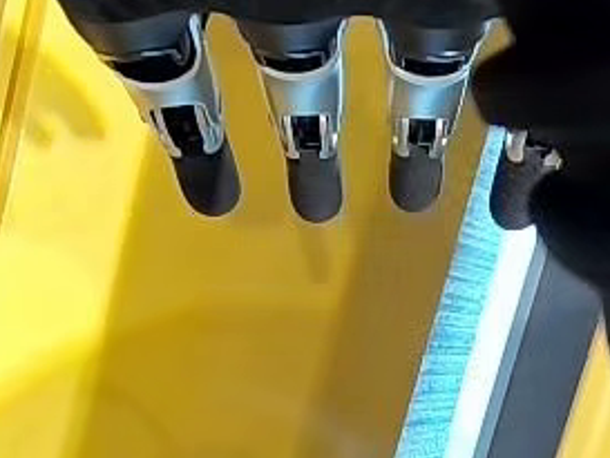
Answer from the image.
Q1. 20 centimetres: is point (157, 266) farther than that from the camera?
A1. Yes

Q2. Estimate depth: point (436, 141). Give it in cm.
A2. 17.5 centimetres or so.

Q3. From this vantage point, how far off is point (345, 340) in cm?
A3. That's 51.4 centimetres.

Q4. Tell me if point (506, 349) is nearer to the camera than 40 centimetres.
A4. No

